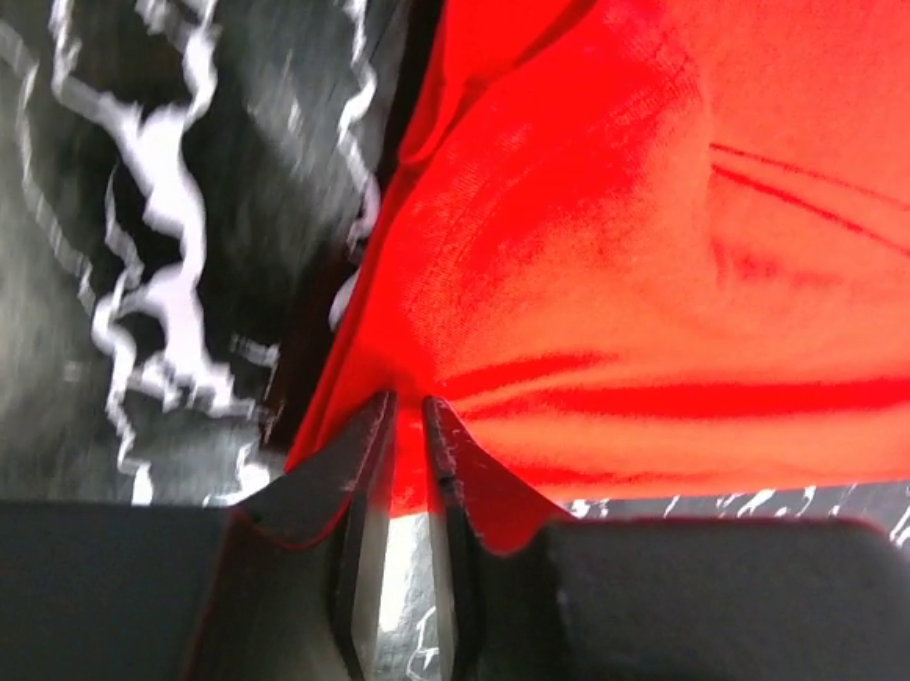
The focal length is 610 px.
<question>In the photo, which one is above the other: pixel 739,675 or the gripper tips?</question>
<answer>the gripper tips</answer>
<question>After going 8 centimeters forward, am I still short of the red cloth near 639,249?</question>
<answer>no</answer>
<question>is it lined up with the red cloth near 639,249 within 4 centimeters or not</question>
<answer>no</answer>
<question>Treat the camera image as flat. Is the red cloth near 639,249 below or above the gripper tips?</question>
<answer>above</answer>
